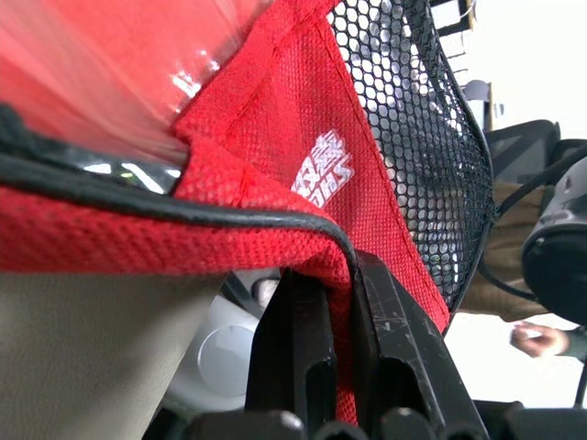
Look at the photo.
Pixel [90, 342] sits 3.4 inches from the camera.
The camera depth at pixel [233, 139] is 3.4 inches.
From pixel [233, 139] to pixel [90, 342] it is 2.4 inches.
Comparing pixel [307, 113] with pixel [126, 335], the object at greater depth is pixel [307, 113].
The distance from the camera to pixel [59, 104] is 2.9 inches.
